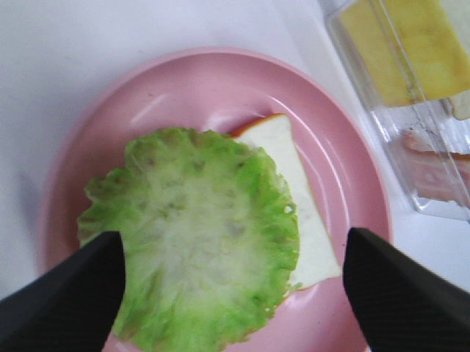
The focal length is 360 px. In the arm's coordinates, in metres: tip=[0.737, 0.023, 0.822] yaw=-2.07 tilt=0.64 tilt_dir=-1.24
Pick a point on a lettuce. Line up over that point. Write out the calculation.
Lettuce: pixel (195, 249)
Going straight down, the gripper lands at: (172, 234)
Error right in the picture ≈ 0.013 m
Error up in the picture ≈ -0.008 m
Picture right, in the arm's axes = (cos(yaw), sin(yaw)) = (cos(-2.07), sin(-2.07)) = (-0.479, -0.878)
Picture up, in the arm's axes = (-sin(yaw), cos(yaw)) = (0.878, -0.479)
Move = error right * picture right + error up * picture up = 0.013 * (-0.479, -0.878) + (-0.008) * (0.878, -0.479) = (-0.013, -0.008) m
Target = tip + move = (0.737, 0.023) + (-0.013, -0.008) = (0.724, 0.015) m
Length of the move = sqrt((-0.013)^2 + (-0.008)^2) = 0.015 m
Lined up already (within 0.02 m)? 0.015 < 0.02, so yes
